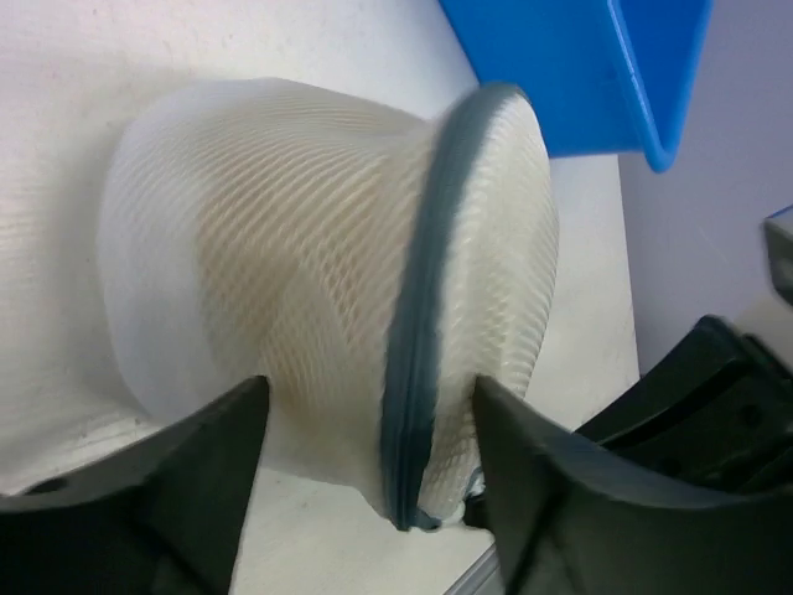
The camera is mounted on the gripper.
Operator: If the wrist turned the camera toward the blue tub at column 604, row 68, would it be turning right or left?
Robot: right
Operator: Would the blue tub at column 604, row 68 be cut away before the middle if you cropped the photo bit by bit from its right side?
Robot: yes
